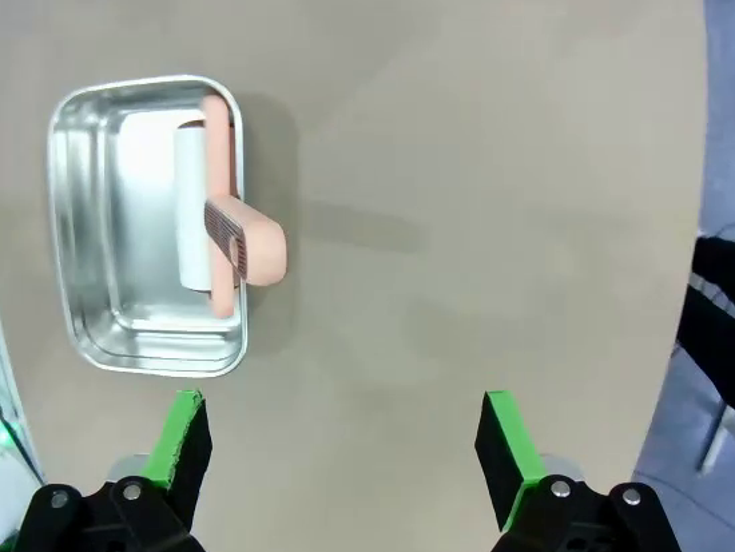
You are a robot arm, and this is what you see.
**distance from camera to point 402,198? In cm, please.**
32.6 cm or so.

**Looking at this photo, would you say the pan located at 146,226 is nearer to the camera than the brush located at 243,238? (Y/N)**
N.

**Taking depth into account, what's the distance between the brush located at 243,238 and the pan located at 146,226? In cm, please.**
approx 18.8 cm

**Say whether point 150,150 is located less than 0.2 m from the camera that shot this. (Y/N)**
N.

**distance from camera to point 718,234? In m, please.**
Depth: 1.279 m.

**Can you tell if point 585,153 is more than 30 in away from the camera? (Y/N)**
N.

